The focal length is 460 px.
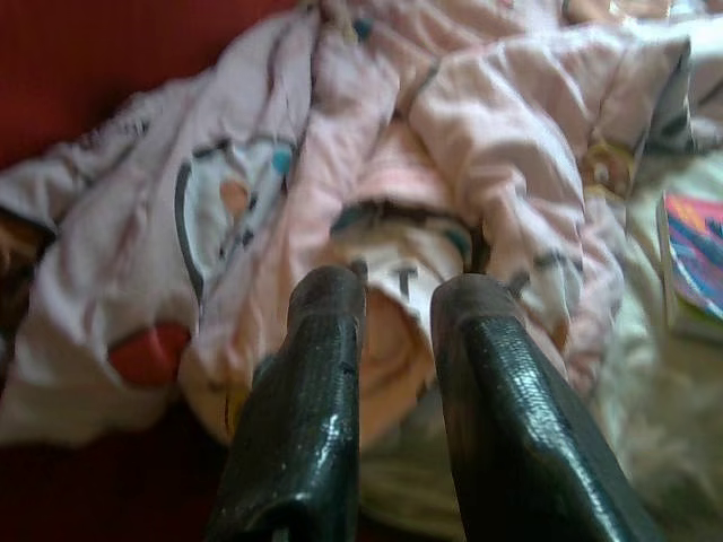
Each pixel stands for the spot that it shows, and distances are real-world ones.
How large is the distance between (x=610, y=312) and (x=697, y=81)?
29.0cm

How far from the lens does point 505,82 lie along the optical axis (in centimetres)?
38.9

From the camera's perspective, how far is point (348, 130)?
1.462ft

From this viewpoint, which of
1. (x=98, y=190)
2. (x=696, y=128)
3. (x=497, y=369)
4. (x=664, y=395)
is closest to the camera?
(x=497, y=369)

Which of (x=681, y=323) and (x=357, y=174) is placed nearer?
(x=681, y=323)

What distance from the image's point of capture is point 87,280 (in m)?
0.33

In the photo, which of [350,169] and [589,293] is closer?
[589,293]

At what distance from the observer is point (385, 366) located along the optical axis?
1.001ft

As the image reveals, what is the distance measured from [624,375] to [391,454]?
0.18 metres

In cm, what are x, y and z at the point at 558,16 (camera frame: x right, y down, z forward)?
(27.4, -35.4, 62.0)

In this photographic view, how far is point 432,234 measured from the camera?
0.34m

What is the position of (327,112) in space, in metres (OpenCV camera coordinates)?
(-0.035, -0.168, 0.478)

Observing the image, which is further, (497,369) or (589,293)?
(589,293)

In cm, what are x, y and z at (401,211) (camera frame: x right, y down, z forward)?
(3.1, -4.6, 34.5)

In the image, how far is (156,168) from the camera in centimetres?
37.4

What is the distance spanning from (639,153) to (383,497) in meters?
0.38

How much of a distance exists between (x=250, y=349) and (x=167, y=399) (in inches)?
4.23

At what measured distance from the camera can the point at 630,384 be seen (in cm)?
31.1

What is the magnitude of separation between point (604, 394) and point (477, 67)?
28.5cm

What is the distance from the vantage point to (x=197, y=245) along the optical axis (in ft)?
1.17

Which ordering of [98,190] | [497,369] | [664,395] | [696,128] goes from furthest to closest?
[696,128] → [98,190] → [664,395] → [497,369]

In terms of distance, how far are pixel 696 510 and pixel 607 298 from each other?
153 mm

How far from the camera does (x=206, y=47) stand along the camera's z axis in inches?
19.93
